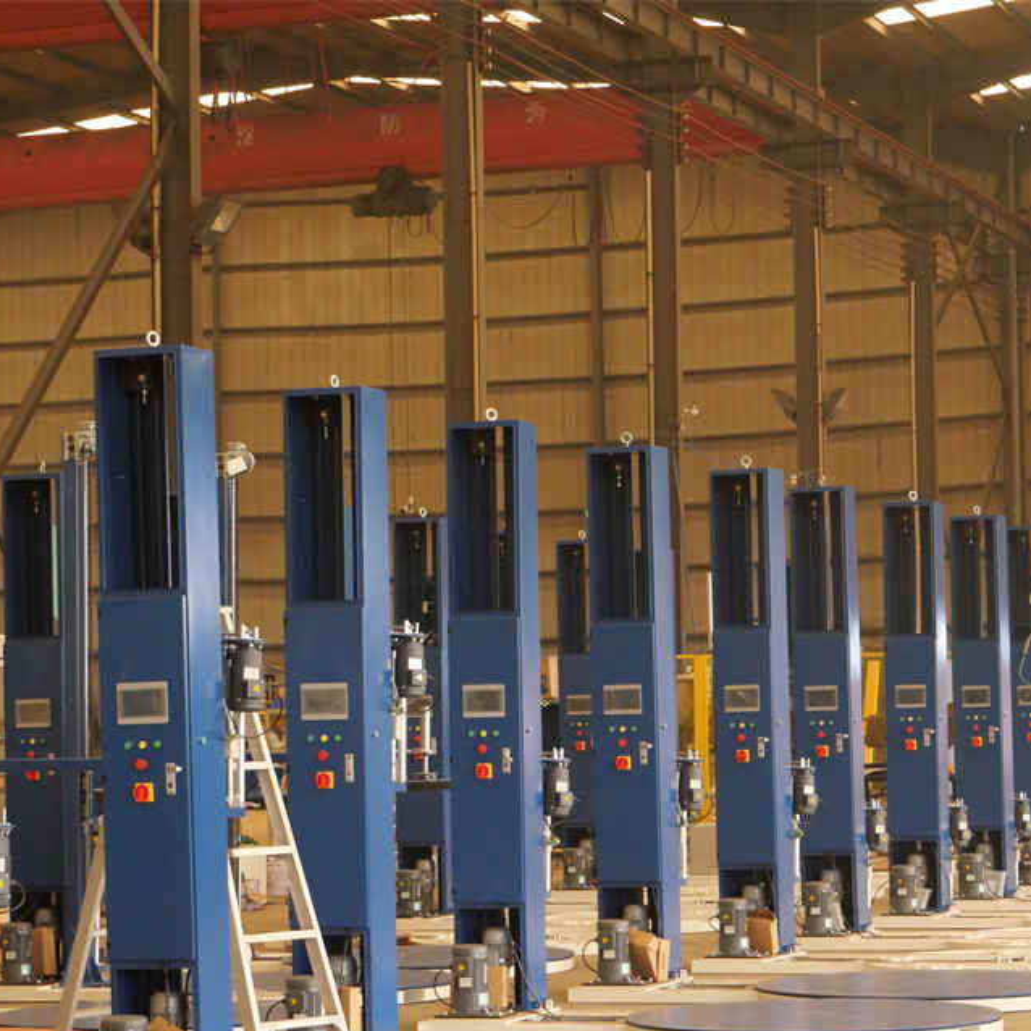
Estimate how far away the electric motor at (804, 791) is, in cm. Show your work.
Edge pixels: (806, 758), (806, 817)
Physical size: about 33.2 cm
Size in pixels = 817 - 758 = 59 px
Focal length: about 3260 px
Distance from the camera = focal length * physical size / size in pixels = 3260 * 33.2 / 59 = 1834.4 cm
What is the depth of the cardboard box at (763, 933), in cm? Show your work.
Edge pixels: (759, 909), (765, 957)
Physical size: about 26.5 cm
Size in pixels = sqrt((765 - 759)^2 + (957 - 909)^2) = 48 px
Distance from the camera = focal length * physical size / size in pixels = 3260 * 26.5 / 48 = 1799.8 cm
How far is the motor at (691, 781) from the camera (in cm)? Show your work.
Edge pixels: (690, 749), (693, 821)
Physical size: about 37.3 cm
Size in pixels = sqrt((693 - 690)^2 + (821 - 749)^2) = 72 px
Distance from the camera = focal length * physical size / size in pixels = 3260 * 37.3 / 72 = 1688.9 cm
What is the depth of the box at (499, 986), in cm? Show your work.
Edge pixels: (500, 964), (502, 1014)
Physical size: about 22.5 cm
Size in pixels = sqrt((502 - 500)^2 + (1014 - 964)^2) = 50 px
Distance from the camera = focal length * physical size / size in pixels = 3260 * 22.5 / 50 = 1467.0 cm
